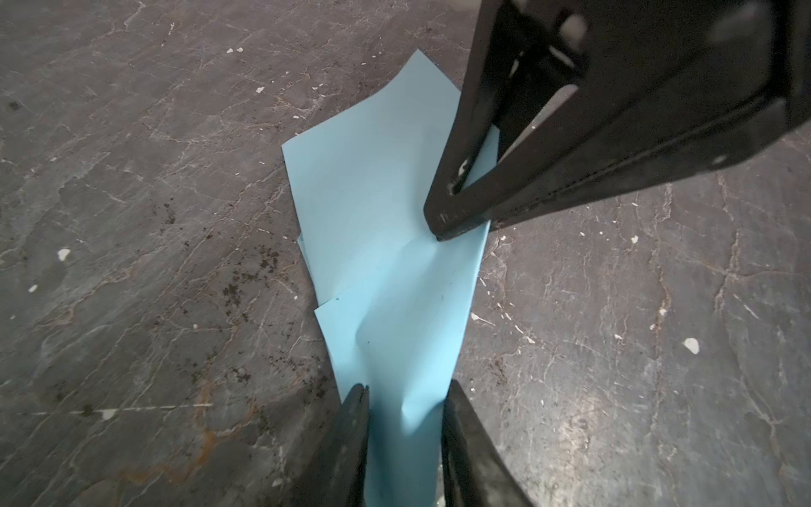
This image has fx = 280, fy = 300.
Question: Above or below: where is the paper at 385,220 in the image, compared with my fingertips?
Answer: In the image, the paper at 385,220 is above the fingertips.

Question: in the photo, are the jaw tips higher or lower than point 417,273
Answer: In the photo, the jaw tips appear lower than point 417,273.

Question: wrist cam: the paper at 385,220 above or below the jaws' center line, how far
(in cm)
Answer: Looks like 3 cm up.

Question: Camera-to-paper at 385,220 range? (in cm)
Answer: Roughly 14 cm from the viewpoint.

